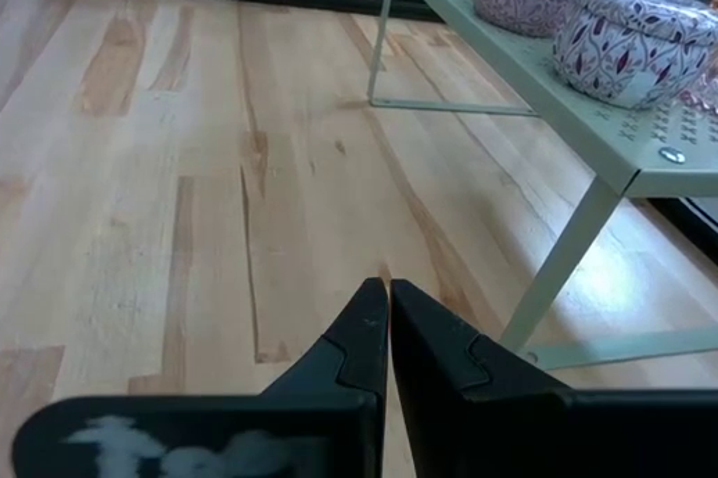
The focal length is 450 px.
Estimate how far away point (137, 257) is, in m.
0.259
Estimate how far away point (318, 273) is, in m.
0.274
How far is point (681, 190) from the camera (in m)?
0.165
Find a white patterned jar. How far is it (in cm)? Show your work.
Position in the image: (635, 40)
Edge pixels: (571, 16), (699, 73)
Apparent size = √((699 − 571)² + (73 − 16)²) = 140 px
True size ≈ 5.5 cm
Distance from the camera = focal length × true size ÷ apparent size = 450 × 5.5 ÷ 140 = 17.7 cm
